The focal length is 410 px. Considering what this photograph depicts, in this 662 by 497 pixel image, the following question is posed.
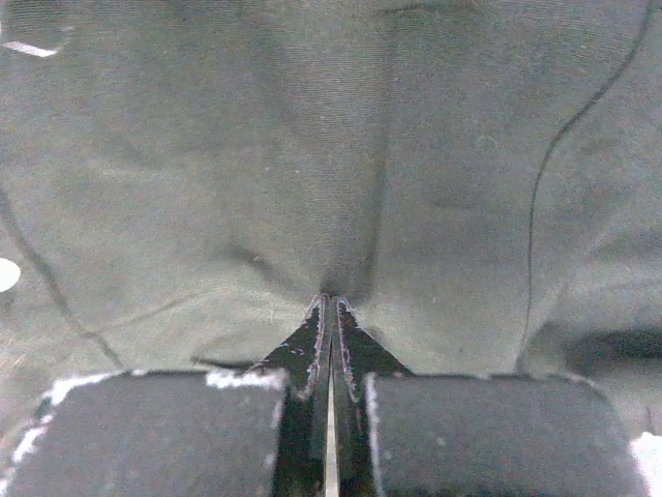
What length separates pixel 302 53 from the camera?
0.355ft

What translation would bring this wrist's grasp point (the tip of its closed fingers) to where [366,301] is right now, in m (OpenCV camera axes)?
(0.014, 0.000, 0.012)

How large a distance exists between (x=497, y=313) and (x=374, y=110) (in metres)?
0.096

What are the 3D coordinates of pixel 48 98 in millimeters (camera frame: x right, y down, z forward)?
(-75, -40, 104)

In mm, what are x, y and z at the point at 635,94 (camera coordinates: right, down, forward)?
(84, -44, 111)

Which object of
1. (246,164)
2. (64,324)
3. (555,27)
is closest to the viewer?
(555,27)

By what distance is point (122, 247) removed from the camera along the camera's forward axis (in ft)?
0.453

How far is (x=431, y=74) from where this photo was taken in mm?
110

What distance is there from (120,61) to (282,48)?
4.2 cm

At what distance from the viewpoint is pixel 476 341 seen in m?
0.169

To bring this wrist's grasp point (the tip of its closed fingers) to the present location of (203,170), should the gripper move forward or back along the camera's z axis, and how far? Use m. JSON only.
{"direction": "back", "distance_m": 0.024}

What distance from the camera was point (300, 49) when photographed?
0.108 meters

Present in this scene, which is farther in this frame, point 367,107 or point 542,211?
point 542,211

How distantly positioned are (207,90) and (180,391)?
98 millimetres

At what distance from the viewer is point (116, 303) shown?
0.509 feet

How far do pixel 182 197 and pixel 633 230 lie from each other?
156mm

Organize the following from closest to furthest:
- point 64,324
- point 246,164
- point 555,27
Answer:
point 555,27
point 246,164
point 64,324

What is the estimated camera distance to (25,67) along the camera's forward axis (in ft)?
0.329

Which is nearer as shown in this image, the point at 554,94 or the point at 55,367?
the point at 554,94

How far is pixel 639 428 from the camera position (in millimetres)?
181

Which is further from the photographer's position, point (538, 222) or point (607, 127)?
point (538, 222)

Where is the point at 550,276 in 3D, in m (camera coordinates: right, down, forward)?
(0.081, 0.009, 0.150)

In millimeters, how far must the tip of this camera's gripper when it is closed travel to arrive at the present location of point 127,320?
85

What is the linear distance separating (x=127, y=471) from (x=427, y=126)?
11.2cm

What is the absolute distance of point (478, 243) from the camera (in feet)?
0.476

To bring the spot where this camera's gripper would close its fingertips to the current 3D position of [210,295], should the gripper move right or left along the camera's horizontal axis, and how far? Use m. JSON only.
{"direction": "left", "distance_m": 0.047}

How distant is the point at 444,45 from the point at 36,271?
0.147 metres
